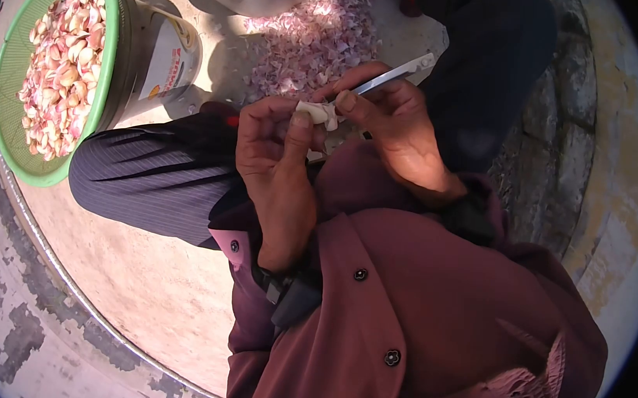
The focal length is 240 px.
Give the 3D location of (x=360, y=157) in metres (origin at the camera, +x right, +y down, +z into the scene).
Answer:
(0.054, -0.052, 0.298)

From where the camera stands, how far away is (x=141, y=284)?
0.920 m

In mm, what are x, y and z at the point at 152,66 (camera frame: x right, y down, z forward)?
(-293, -237, 299)

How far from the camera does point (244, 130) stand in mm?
189

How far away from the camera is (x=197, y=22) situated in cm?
45.6

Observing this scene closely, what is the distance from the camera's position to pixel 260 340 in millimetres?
254

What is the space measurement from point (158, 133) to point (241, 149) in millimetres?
168

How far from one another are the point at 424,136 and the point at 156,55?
445mm

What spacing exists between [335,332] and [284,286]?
7.0 cm

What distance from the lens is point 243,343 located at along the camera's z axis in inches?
10.35

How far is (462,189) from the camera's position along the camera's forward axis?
219 millimetres

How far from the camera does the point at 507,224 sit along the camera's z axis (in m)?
0.252

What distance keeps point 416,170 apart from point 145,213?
0.955 ft

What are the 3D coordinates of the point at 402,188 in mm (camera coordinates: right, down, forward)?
(90, -11, 248)

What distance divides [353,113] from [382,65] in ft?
0.178

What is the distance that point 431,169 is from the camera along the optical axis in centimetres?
19.8

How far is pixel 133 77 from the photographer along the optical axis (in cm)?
24.9
